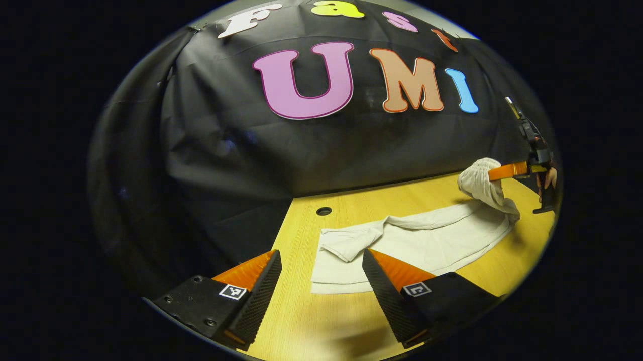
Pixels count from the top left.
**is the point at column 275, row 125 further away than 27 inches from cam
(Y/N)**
N

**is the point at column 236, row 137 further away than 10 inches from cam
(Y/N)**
Y

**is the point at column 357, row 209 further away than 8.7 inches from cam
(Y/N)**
Y

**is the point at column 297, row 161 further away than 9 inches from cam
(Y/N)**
Y

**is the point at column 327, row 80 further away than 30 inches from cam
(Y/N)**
N

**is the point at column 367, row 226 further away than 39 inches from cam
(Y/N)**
N

